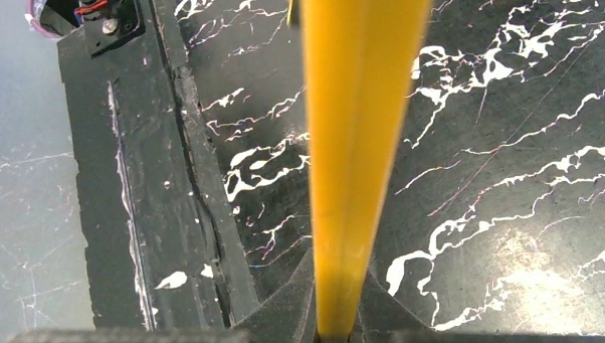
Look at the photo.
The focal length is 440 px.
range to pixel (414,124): 33.8 cm
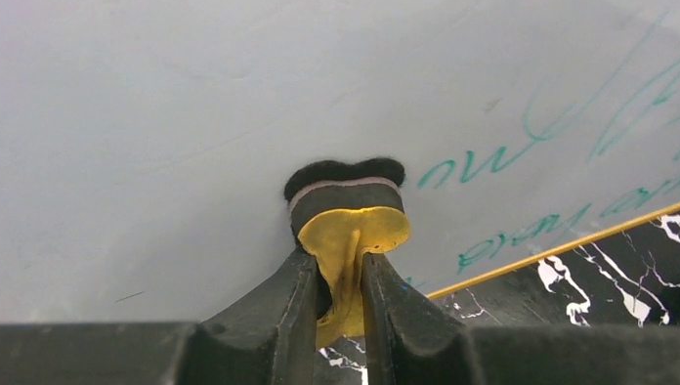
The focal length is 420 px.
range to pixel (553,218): 19.9 cm
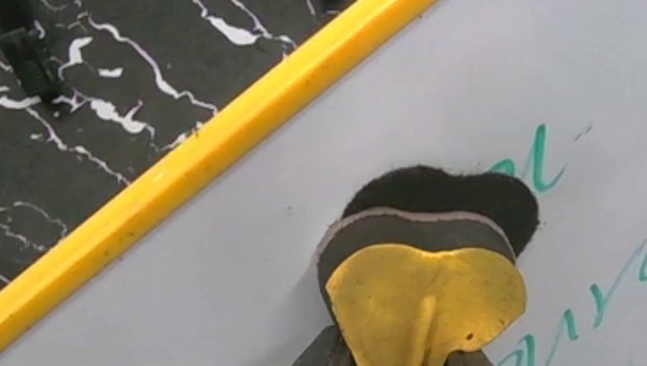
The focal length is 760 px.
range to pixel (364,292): 12.7 cm
